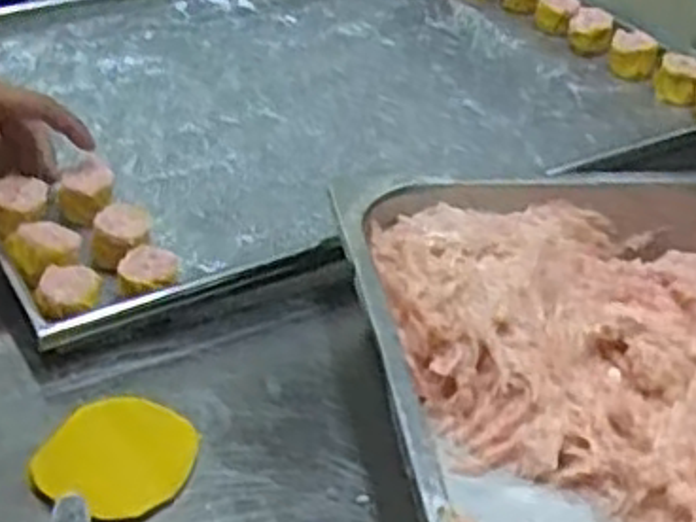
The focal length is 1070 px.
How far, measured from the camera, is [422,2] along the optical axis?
0.992 m

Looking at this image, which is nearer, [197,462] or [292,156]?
[197,462]

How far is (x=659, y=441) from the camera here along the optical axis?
0.549m

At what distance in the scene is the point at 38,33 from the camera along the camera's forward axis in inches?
35.47

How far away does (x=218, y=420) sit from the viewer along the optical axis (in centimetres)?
57.7

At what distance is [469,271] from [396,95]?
1.007 feet

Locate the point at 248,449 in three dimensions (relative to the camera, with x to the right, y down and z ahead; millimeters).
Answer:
(-53, 100, 564)

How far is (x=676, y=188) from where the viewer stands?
2.293 ft

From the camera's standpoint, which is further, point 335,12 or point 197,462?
point 335,12

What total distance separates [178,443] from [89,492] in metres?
0.059

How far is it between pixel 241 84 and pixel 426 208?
275 mm

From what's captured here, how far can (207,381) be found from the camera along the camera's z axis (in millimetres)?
604

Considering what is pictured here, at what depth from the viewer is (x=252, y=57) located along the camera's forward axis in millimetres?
907

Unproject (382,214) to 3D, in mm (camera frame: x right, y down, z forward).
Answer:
(21, -28, 651)

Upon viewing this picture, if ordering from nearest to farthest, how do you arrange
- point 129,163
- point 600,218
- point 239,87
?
point 600,218
point 129,163
point 239,87

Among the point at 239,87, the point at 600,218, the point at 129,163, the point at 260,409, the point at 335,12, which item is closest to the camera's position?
the point at 260,409

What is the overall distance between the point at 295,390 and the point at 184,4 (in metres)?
0.493

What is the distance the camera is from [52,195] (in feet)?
2.275

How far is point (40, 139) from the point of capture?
26.98 inches

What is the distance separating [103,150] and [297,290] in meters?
0.207

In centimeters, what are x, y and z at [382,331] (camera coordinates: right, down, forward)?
(1.8, 3.6, 54.2)

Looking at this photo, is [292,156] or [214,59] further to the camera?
[214,59]

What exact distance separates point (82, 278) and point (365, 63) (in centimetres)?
39.4
